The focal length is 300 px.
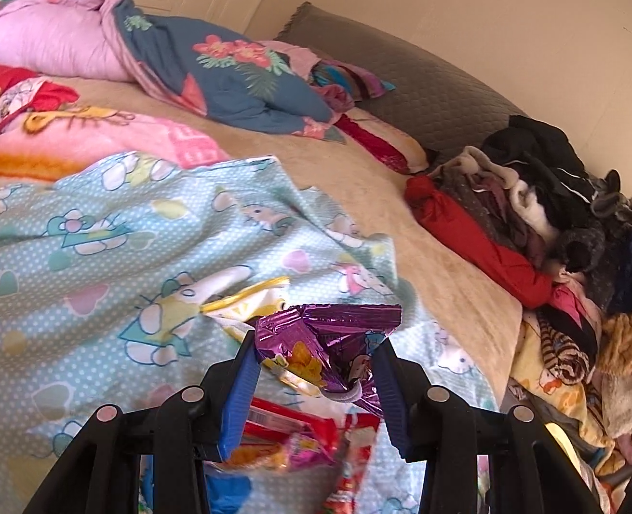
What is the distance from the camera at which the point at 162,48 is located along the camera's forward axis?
56.3 centimetres

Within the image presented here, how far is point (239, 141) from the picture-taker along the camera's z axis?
0.600 metres

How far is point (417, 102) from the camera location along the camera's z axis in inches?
51.23

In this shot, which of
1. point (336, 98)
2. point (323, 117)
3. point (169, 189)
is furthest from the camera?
point (336, 98)

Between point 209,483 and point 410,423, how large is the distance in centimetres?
12.1

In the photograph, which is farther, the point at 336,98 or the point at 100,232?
the point at 336,98

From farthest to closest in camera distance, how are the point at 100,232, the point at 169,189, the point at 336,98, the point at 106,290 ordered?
the point at 336,98
the point at 169,189
the point at 100,232
the point at 106,290

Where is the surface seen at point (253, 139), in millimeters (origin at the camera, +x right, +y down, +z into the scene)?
(-144, -273, 643)

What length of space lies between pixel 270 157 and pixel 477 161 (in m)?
0.720

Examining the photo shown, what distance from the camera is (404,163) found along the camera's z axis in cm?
110.7

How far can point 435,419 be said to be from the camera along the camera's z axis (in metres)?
0.064

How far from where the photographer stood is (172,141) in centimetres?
37.7

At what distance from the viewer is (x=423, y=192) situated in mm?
773

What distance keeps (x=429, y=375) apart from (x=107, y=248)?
351 mm

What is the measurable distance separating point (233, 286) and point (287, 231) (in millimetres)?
115

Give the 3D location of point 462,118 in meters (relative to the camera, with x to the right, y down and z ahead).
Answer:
(0.707, -0.678, 1.202)

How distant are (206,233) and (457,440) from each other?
270mm

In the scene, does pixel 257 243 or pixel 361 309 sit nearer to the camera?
pixel 361 309

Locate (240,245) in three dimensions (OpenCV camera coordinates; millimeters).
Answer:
(-73, -11, 284)

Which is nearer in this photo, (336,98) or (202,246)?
(202,246)

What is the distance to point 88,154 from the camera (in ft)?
0.797

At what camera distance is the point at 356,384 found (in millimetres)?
105

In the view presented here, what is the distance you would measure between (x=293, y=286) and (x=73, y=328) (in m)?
0.203
